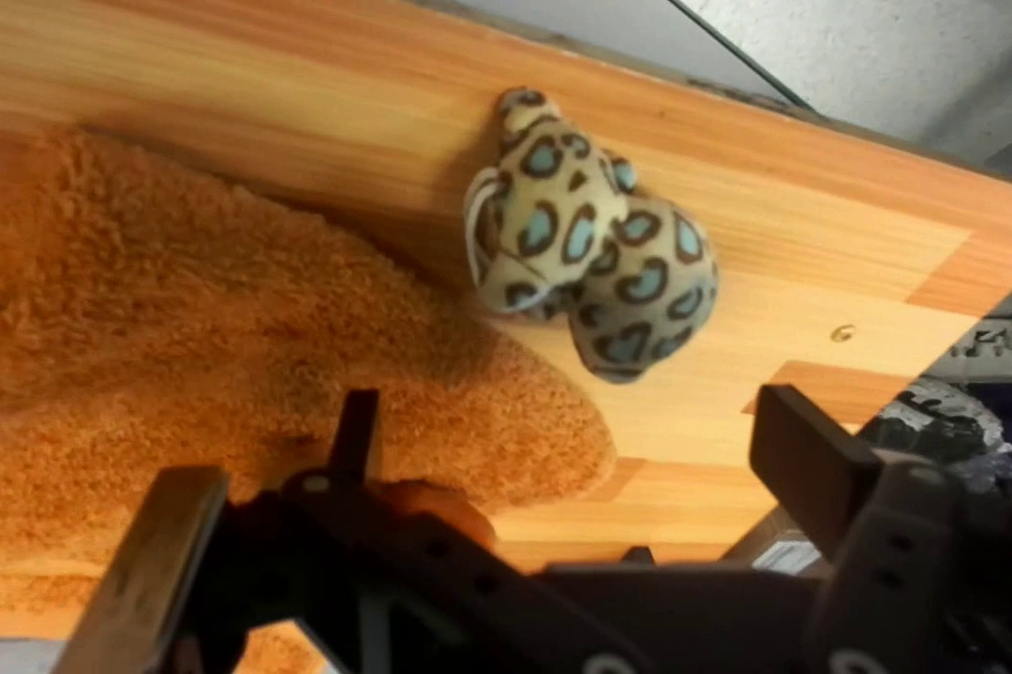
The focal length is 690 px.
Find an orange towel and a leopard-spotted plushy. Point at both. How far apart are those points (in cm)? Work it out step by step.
Orange towel: pixel (235, 337), depth ≈ 16.4 cm
Leopard-spotted plushy: pixel (548, 210), depth ≈ 14.1 cm
Gap in the image plane ≈ 7.6 cm
Depth gap = 16.4 - 14.1 = 2.3 cm
Straight-line distance = sqrt(gap in the image plane^2 + depth gap^2) = sqrt(7.6^2 + 2.3^2) = 7.9 cm
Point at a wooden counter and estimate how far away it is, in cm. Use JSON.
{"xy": [796, 272], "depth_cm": 21.0}
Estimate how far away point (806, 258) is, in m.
0.206
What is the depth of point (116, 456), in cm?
17.4
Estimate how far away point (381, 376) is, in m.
0.176
